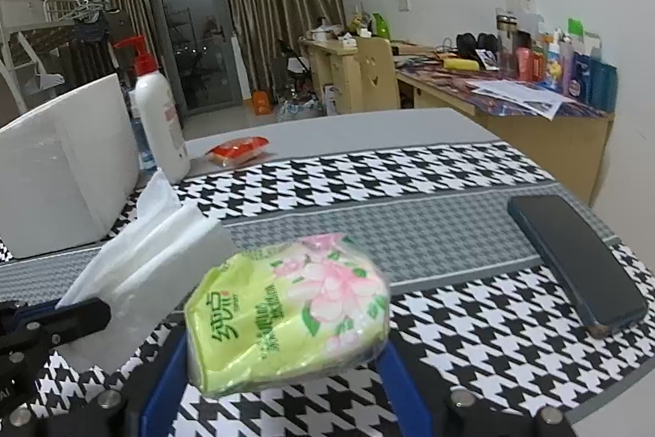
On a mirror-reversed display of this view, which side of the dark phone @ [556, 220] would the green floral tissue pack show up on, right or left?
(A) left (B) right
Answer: B
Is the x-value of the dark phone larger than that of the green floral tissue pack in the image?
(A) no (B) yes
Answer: B
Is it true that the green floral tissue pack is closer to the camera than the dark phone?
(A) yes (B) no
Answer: A
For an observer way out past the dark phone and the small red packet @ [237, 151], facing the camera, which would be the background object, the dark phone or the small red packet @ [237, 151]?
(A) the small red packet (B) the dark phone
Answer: B
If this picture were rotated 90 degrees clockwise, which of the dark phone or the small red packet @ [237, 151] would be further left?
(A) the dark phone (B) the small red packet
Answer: A
